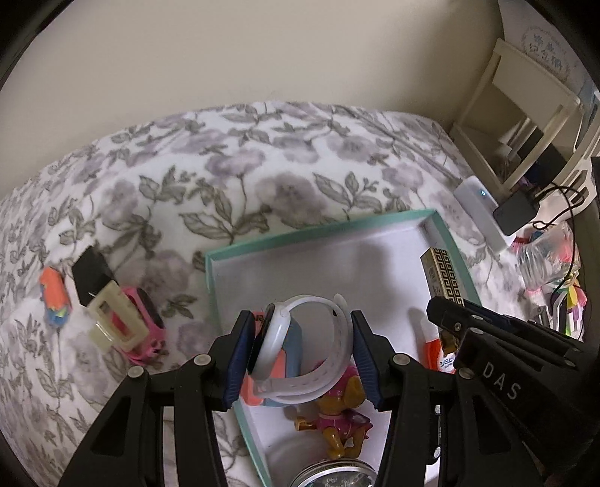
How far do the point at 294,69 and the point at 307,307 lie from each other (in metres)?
0.358

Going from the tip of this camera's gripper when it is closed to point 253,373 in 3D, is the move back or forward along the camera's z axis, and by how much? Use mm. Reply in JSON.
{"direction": "back", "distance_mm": 32}

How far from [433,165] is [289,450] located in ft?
1.303

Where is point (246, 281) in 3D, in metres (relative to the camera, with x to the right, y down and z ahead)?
(-0.044, 0.020, 0.189)

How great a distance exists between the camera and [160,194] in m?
0.219

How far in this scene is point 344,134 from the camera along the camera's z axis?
292mm

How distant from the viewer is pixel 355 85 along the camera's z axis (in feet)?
1.040

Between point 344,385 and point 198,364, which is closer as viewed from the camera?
point 198,364

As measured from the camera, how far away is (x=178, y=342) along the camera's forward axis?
163mm

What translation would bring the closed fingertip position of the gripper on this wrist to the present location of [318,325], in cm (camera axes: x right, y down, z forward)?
(1.6, 2.0, 4.9)

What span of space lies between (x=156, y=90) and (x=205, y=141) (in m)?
0.163

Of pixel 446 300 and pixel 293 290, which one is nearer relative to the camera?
pixel 446 300

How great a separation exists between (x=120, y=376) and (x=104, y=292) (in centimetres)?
8.4

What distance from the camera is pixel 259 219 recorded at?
21.8cm

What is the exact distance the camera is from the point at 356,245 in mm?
214

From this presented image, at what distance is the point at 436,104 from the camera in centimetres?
35.2

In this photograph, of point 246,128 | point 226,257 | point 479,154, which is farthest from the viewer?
point 479,154

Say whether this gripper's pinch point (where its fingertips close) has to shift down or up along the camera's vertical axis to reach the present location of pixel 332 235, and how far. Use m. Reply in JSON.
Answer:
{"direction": "up", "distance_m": 0.054}

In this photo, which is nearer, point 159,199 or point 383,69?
point 159,199

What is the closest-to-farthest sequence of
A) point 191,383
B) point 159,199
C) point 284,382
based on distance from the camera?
1. point 191,383
2. point 284,382
3. point 159,199

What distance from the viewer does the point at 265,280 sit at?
0.191 m

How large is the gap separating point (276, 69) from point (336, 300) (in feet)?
1.187

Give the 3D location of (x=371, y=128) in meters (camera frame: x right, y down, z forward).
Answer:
(0.115, -0.203, 0.310)

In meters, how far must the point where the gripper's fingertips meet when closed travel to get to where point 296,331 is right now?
0.032

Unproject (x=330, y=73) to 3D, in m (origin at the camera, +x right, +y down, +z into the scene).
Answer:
(0.053, -0.310, 0.294)

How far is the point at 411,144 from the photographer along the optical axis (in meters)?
0.301

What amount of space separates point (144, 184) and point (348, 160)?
25.4cm
